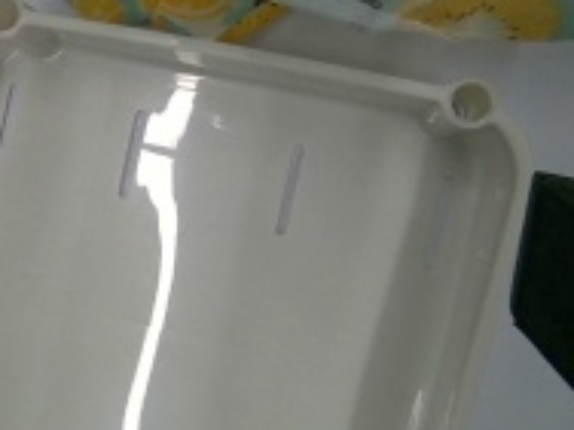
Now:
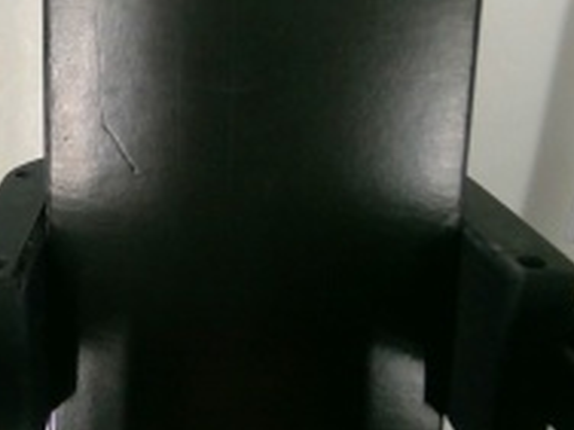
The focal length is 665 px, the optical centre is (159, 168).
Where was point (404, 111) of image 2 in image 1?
out of view
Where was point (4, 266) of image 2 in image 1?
on the gripper
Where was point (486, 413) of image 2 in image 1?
on the gripper
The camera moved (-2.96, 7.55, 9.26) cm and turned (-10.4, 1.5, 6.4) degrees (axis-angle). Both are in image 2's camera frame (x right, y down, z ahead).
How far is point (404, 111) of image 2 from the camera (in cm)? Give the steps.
Same point in image 1: out of view, so can't triangulate
Depth ~ 7.7 cm
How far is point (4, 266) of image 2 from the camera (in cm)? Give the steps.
Same point in image 1: it moves with the camera, so can't triangulate
Depth ~ 7.3 cm
